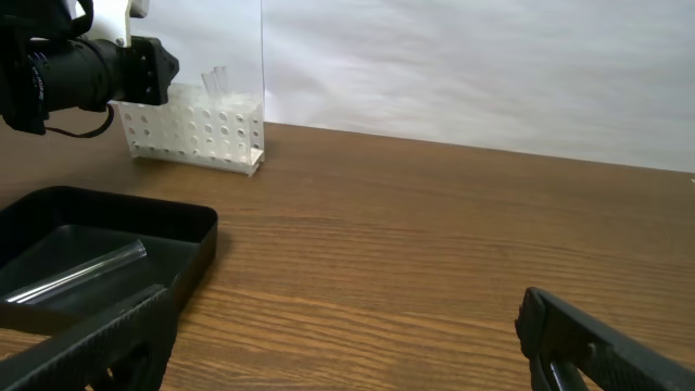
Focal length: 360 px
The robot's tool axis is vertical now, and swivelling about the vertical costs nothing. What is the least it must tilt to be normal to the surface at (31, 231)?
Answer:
84°
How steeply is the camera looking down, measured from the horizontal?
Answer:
33°
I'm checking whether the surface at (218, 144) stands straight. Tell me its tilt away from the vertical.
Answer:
2°
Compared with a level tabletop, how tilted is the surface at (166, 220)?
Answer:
85°
